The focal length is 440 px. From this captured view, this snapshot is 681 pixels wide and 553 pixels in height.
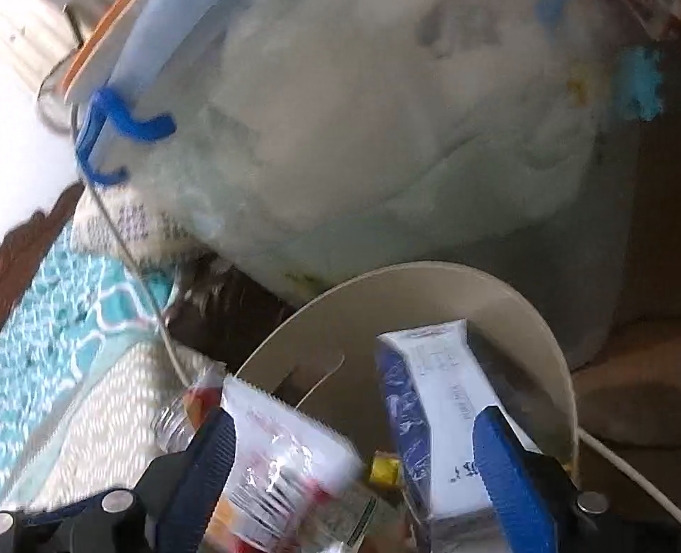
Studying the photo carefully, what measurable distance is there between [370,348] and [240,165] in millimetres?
143

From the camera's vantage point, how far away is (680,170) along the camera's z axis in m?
0.364

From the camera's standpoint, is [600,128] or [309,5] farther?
[600,128]

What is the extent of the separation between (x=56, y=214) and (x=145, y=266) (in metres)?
2.009

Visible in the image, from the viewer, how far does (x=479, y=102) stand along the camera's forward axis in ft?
0.604

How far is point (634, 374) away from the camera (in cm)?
29.1

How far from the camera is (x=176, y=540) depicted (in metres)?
0.069

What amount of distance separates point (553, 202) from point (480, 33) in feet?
0.361

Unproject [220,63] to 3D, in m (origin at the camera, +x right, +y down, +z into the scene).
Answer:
(-0.061, -0.110, 0.197)

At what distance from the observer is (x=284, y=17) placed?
0.546ft

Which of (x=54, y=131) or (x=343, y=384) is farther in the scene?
(x=54, y=131)

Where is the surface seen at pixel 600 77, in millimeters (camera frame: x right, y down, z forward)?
(207, -166, 279)

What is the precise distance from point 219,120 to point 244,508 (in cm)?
20.8

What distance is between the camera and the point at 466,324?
200 mm

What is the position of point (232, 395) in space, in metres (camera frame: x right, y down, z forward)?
(-0.052, 0.056, 0.197)

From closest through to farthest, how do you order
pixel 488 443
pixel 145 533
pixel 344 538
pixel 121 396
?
pixel 145 533 → pixel 488 443 → pixel 344 538 → pixel 121 396

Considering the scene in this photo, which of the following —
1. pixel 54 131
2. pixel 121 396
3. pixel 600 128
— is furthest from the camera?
pixel 54 131

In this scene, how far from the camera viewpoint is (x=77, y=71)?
233mm

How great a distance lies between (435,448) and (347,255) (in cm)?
19.5

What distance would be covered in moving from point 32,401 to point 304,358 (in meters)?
1.186

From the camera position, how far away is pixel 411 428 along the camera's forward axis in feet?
0.503

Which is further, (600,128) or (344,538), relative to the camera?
(600,128)

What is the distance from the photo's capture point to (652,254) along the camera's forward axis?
34.2cm
